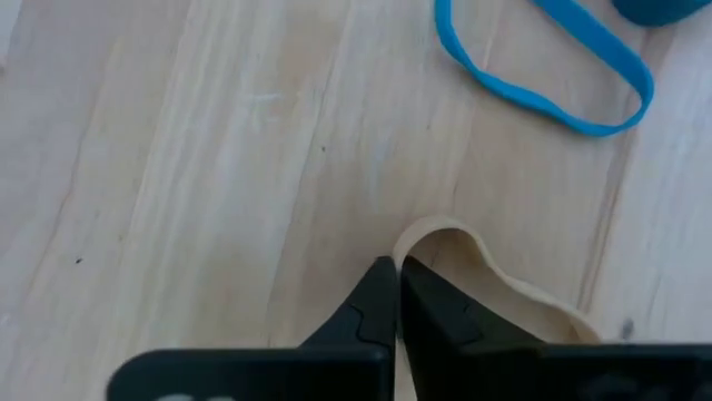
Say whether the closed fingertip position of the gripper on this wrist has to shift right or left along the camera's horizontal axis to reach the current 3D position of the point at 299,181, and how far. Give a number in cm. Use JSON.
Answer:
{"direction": "left", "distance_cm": 2.8}

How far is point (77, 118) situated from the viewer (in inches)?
4.23

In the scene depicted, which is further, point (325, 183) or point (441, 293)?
point (325, 183)

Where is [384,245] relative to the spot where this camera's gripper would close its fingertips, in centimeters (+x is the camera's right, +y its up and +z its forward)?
(-0.2, 0.7, 0.2)

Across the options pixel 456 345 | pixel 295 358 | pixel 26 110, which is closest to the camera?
pixel 295 358

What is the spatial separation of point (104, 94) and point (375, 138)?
0.083 meters

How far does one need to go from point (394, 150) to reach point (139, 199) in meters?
0.079

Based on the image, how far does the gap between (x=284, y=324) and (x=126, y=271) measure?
5.0 cm

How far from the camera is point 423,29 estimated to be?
4.44 inches

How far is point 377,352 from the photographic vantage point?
3.5 centimetres

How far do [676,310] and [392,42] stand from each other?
0.414ft

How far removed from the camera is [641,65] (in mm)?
108

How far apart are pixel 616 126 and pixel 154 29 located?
146 millimetres

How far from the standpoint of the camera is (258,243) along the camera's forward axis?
4.33 inches

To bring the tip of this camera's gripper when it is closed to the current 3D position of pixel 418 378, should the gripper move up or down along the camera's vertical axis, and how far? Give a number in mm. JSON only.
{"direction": "down", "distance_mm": 20}

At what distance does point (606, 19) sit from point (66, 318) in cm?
19.3

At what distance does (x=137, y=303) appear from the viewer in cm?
10.8

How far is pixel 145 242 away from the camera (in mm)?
108

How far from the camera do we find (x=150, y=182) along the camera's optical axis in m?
0.108

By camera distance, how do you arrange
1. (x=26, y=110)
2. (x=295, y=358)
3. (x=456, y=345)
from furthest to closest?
1. (x=26, y=110)
2. (x=456, y=345)
3. (x=295, y=358)

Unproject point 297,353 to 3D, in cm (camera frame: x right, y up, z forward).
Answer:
(-0.6, -1.4, 3.5)

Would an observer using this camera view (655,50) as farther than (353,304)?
Yes

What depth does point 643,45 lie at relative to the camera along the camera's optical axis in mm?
116

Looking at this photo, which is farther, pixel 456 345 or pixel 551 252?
pixel 551 252

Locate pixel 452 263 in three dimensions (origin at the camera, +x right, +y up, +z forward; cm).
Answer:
(2.9, -1.8, 11.2)

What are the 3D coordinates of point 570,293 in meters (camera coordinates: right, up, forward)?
(0.068, -0.028, 0.114)

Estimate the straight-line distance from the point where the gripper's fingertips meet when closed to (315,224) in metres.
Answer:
0.027
